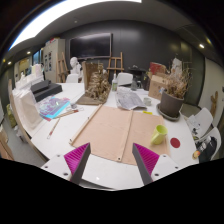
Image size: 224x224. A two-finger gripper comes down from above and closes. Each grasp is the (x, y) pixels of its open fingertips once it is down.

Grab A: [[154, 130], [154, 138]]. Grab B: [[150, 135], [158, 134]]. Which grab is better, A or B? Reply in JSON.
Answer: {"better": "B", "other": "too_narrow"}

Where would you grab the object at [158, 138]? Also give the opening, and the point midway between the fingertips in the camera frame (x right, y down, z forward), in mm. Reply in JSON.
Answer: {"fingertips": [[152, 132], [166, 135]], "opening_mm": 89, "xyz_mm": [264, 128, 425]}

